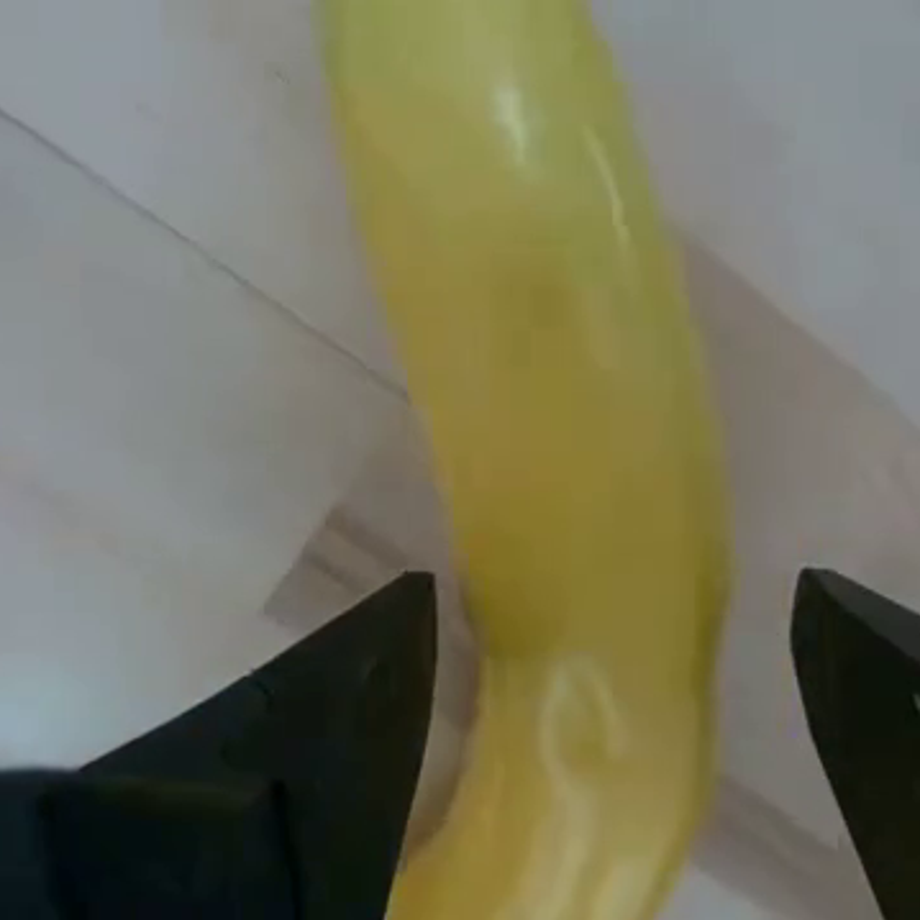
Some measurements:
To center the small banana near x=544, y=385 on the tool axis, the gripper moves 0.4 in left and 1.1 in up.
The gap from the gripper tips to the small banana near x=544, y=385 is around 1.2 in.
